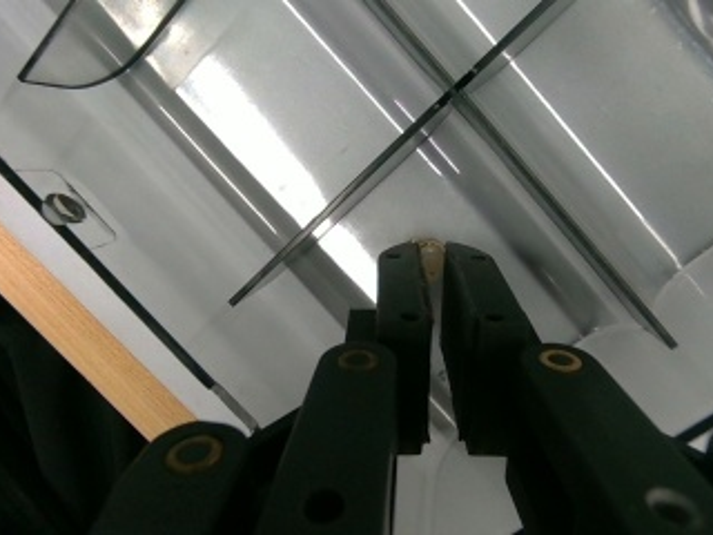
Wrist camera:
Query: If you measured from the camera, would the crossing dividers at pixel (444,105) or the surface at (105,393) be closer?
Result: The crossing dividers at pixel (444,105)
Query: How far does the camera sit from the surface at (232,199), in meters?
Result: 0.119 m
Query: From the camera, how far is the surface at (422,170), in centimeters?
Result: 10.8 cm
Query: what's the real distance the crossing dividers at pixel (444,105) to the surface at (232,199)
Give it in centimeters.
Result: 5.4 cm
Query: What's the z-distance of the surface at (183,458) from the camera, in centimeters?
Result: 5.6 cm
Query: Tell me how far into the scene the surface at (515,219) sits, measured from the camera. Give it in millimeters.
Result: 106 mm
